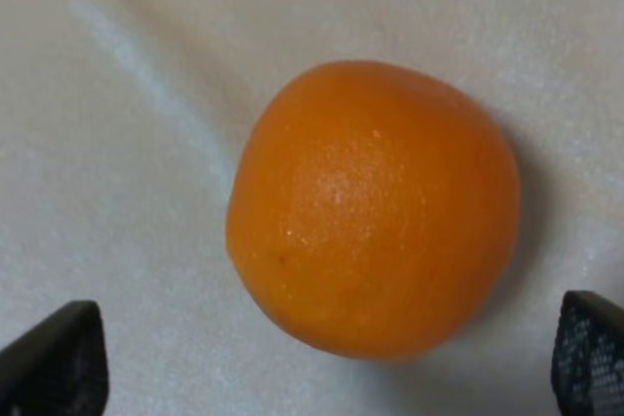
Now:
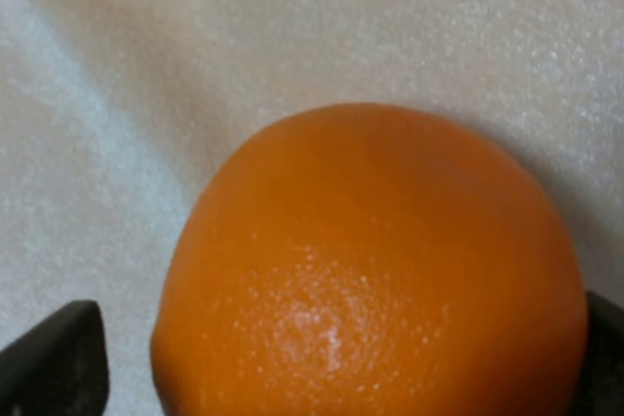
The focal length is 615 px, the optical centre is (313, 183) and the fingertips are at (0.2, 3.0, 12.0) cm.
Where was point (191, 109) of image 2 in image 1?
[223, 91]
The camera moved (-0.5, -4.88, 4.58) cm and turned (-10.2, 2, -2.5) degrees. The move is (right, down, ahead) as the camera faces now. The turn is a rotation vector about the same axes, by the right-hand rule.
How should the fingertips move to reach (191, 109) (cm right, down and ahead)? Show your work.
In image 1: (223, 91)
Lens distortion: small
Corrected for the turn = (223, 91) rotated by (10.2, -2, 2.5) degrees = (203, -31)
Disparity in y = -31 - 109 = -140 px
Pixels from centre = -31 - 183 = -214 px
Depth = (focal length * move down - pixels from centre * move ahead) / disparity = (615 * (-4.88) - (-214) * 4.58) / (-140) = (-3001.2 - (-980.12)) / (-140) = -2021.08 / (-140) = 14.4 cm
Right of the camera = (x - centre x) * depth / focal length = (191 - 313) * 14.4 / 615 = -2.9 cm
Down from the camera = (y - centre y) * depth / focal length = (109 - 183) * 14.4 / 615 = -1.7 cm
From the fingertips = (right, down, depth) - fingertips = (-2.9, -1.7, 14.4) - (0.2, 3.0, 12.0) = (-3.1, -4.7, 2.4) cm
Between the fingers? no
